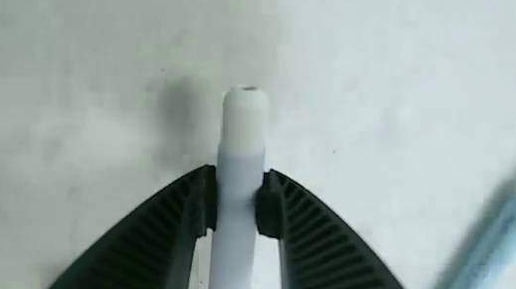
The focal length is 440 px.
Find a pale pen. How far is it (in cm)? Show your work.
Pixel: (234, 251)
Edges: (216, 221), (256, 223)
Size in pixels = sqrt((256 - 216)^2 + (223 - 221)^2) = 40 px
True size: about 1.2 cm
Depth = focal length * true size / size in pixels = 440 * 1.2 / 40 = 13.2 cm
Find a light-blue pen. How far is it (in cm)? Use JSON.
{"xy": [493, 247], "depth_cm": 16.1}
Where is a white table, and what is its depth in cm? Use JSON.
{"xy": [68, 25], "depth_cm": 13.5}
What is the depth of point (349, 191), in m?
0.15
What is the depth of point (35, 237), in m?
0.15
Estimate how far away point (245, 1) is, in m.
0.14
